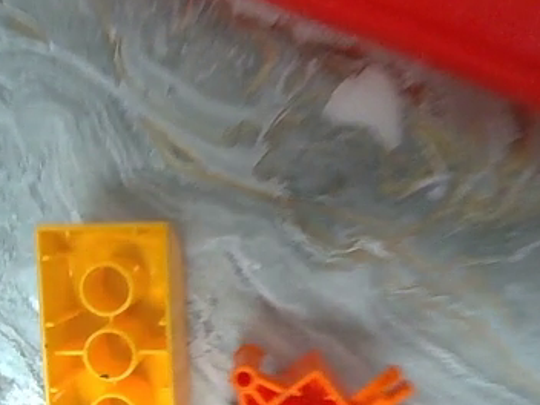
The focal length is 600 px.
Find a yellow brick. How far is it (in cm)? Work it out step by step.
Pixel: (111, 281)
Endpoints: (43, 358), (187, 350)
Size in pixels = √((187 - 43)² + (358 - 350)²) = 144 px
Actual size ≈ 3.5 cm
Depth = focal length × actual size / size in pixels = 600 × 3.5 / 144 = 14.6 cm
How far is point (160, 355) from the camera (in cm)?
14.6
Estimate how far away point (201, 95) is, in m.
0.158
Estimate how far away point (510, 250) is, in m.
0.160
